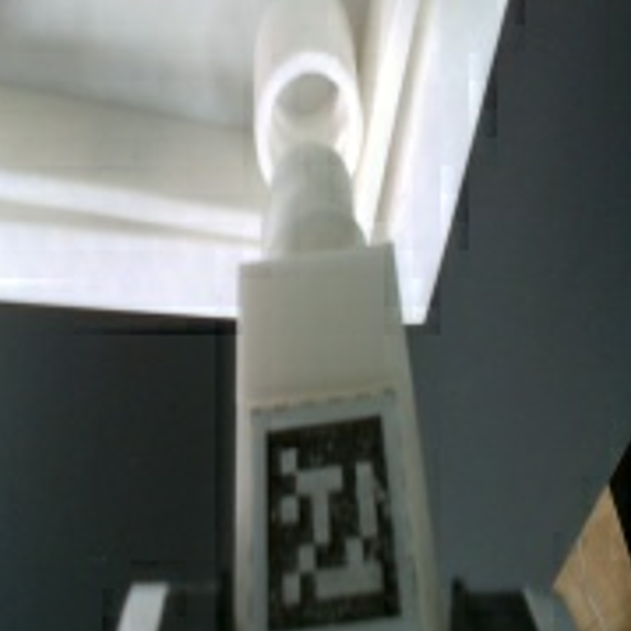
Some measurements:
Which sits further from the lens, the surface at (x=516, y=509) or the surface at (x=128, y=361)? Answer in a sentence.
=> Of the pair the surface at (x=128, y=361) and the surface at (x=516, y=509), the one farther out is the surface at (x=516, y=509).
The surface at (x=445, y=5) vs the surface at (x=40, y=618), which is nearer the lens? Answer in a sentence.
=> Comparing the surface at (x=445, y=5) and the surface at (x=40, y=618), the smaller distance from the camera belongs to the surface at (x=445, y=5).
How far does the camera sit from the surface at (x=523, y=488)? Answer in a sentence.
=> From the viewpoint of this photo, the surface at (x=523, y=488) is 0.314 m away.
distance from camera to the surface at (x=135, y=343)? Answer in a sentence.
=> The surface at (x=135, y=343) lies at roughly 0.239 m from the camera.
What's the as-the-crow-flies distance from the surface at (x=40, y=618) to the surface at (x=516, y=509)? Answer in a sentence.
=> The vector from the surface at (x=40, y=618) to the surface at (x=516, y=509) has a length of 0.280 m.
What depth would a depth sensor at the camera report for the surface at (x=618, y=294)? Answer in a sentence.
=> The distance between the camera and the surface at (x=618, y=294) comes out to 0.257 m.
